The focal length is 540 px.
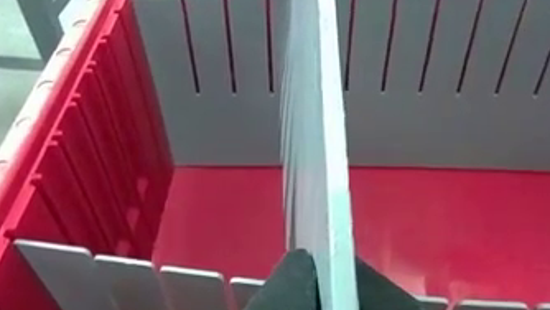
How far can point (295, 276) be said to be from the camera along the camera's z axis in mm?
87

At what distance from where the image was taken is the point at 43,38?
156.7 cm

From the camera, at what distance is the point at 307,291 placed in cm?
8.1

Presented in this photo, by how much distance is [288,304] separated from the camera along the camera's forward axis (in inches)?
2.99
